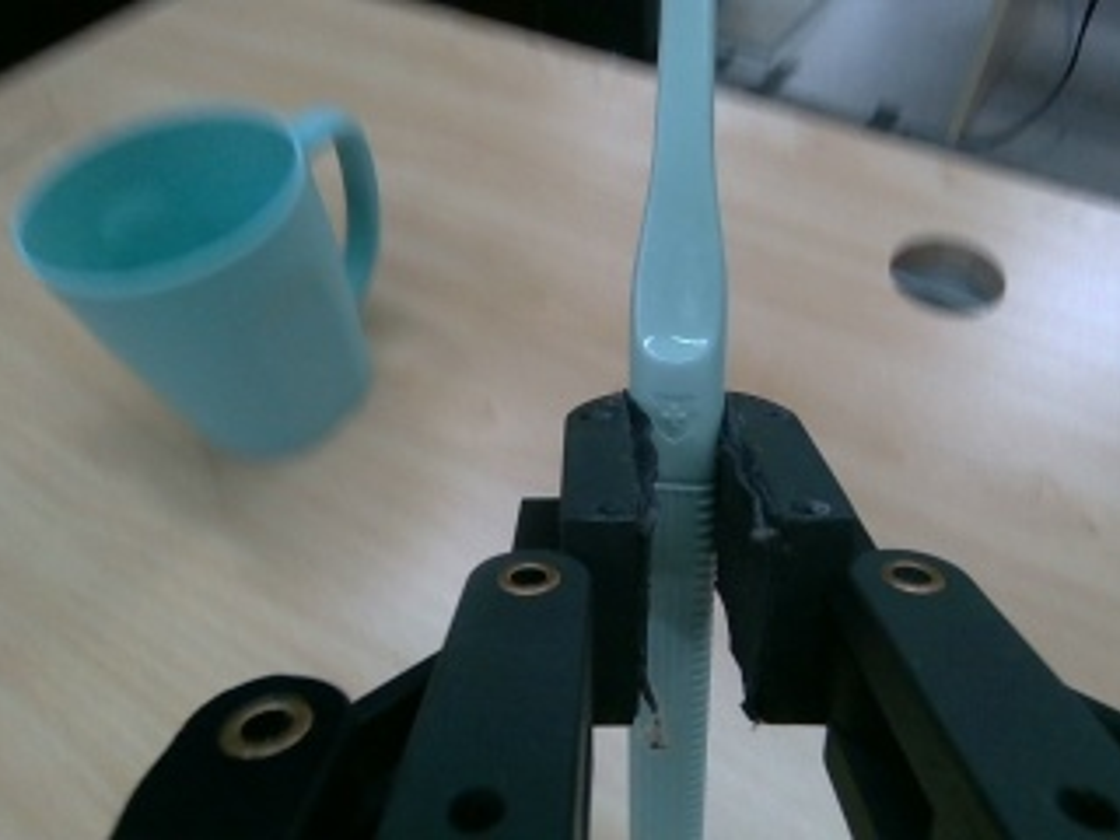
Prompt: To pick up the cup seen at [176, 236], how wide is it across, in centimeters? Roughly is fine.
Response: 12

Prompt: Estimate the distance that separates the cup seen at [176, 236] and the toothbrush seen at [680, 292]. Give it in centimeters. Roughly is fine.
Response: 26

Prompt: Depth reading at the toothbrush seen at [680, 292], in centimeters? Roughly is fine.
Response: 9

